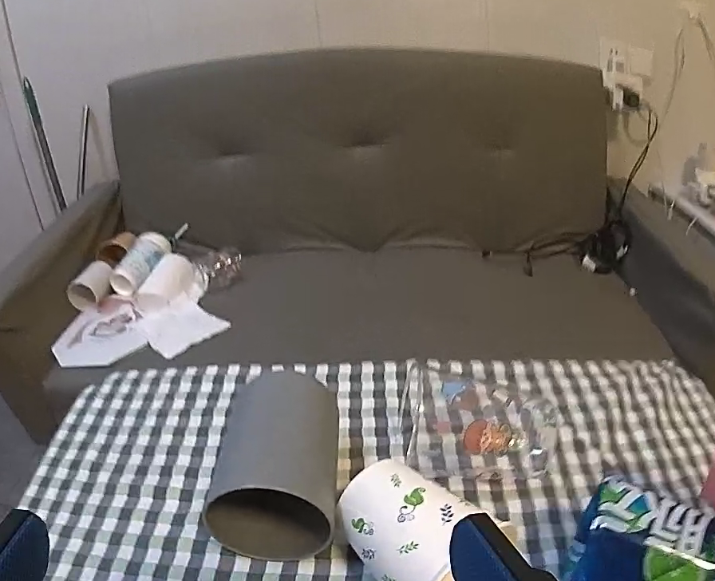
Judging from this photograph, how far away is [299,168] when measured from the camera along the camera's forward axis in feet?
3.51

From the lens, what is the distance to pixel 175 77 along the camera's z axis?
1.01 metres

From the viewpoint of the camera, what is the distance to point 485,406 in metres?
0.28

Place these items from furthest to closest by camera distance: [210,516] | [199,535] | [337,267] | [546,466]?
1. [337,267]
2. [546,466]
3. [199,535]
4. [210,516]

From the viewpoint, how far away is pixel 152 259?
97.6 centimetres

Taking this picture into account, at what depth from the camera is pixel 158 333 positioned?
2.709 ft

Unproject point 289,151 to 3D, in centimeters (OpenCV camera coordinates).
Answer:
(-14.0, -31.2, 106.1)

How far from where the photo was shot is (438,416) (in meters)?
0.28

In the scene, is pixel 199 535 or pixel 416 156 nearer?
pixel 199 535

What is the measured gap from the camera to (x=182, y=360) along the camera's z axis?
763 mm

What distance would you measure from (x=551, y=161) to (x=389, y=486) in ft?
3.31

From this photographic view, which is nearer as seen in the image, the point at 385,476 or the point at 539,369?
the point at 385,476

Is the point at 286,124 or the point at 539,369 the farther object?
the point at 286,124

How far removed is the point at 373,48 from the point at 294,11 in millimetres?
209

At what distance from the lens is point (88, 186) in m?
1.20

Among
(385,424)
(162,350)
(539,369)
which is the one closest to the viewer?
(385,424)

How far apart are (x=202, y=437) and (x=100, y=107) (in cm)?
111.3

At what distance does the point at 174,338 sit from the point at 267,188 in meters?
0.43

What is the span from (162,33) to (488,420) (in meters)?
1.16

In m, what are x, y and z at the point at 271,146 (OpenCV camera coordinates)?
(-0.178, -0.325, 1.058)

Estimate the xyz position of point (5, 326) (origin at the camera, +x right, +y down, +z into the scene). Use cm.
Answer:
(-59.8, 4.0, 68.7)

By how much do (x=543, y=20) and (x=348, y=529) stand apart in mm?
1217

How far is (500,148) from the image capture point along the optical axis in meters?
1.05
